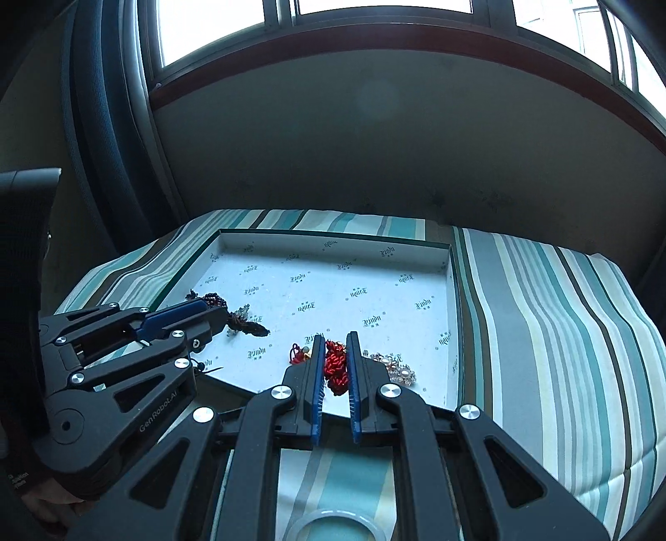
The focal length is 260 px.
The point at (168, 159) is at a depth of 70.6 centimeters.
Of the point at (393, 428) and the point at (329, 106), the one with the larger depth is the point at (329, 106).
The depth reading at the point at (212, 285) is 32.1 centimeters.
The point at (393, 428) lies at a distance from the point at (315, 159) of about 67.8 centimeters.
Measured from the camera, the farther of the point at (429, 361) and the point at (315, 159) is the point at (315, 159).
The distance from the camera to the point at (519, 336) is 22.1 centimeters.
